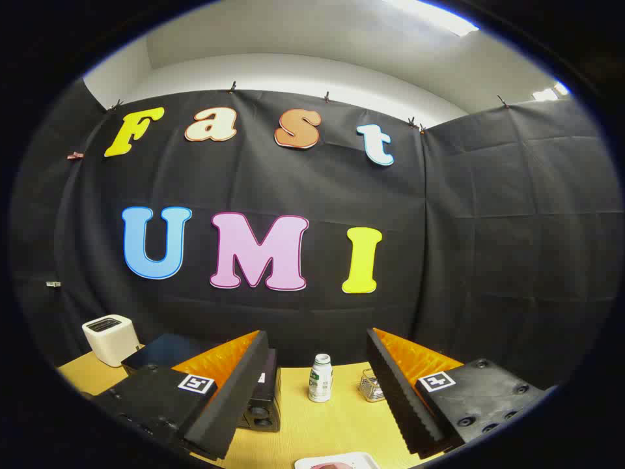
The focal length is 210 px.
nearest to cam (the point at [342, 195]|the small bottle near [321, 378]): The small bottle near [321, 378]
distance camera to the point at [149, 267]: 655 mm
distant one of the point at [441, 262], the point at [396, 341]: The point at [441, 262]
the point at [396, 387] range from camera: 67 mm
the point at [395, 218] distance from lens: 923 mm
